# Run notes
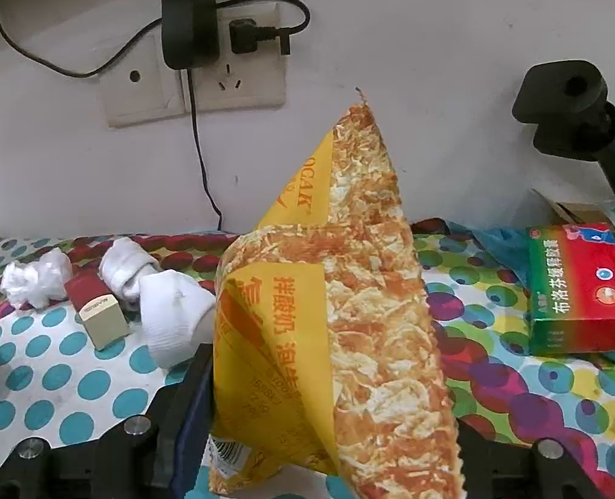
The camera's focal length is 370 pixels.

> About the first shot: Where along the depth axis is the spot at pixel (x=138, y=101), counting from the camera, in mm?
283
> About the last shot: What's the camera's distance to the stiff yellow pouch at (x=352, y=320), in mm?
74
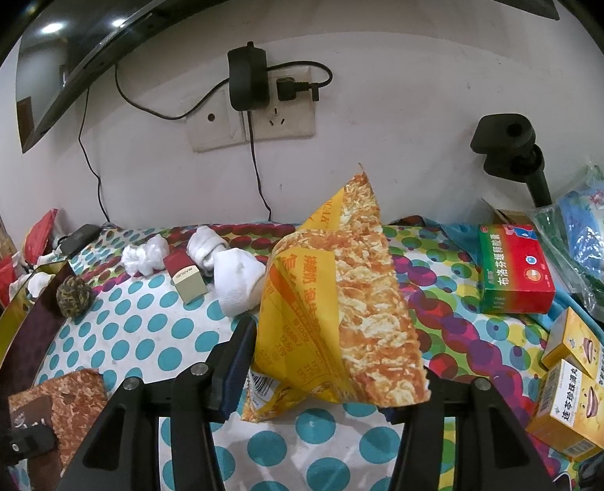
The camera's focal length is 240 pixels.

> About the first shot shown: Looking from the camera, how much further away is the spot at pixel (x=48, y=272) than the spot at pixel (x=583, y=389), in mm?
88
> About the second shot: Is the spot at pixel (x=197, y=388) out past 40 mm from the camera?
yes
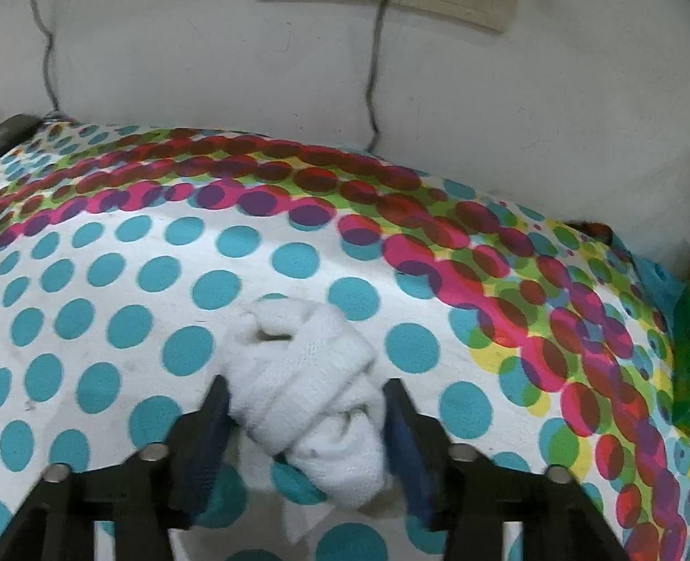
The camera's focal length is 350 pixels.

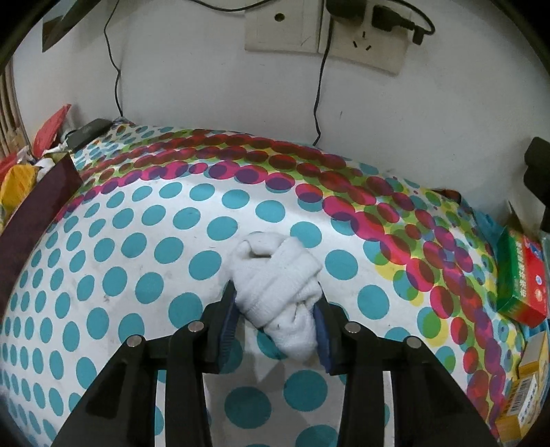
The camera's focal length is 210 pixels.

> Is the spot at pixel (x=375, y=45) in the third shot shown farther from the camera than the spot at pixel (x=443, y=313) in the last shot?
yes
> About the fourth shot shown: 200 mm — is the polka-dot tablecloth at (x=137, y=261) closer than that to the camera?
yes
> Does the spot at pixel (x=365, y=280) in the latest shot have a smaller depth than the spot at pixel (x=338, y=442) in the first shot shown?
no
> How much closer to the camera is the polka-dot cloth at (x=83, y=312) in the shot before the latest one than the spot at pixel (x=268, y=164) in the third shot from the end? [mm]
159
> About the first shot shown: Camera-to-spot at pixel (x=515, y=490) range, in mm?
61
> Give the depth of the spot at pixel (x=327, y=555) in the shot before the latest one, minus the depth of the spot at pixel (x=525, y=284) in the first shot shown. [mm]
-159
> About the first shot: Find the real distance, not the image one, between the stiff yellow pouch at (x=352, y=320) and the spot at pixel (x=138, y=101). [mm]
298
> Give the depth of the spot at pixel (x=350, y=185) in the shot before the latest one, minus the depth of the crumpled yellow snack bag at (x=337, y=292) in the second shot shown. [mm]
143
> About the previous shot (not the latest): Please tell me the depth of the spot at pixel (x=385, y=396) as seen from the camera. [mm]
102
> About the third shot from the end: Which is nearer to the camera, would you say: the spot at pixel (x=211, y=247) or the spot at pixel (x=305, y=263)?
spot at pixel (x=305, y=263)
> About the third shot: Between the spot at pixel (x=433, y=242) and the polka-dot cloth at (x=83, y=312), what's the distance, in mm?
187
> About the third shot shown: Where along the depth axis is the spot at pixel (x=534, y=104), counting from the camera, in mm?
180
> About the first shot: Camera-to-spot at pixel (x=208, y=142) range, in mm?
303
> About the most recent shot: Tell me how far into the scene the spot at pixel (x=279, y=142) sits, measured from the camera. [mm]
244
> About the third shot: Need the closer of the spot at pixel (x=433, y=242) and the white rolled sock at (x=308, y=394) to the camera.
white rolled sock at (x=308, y=394)
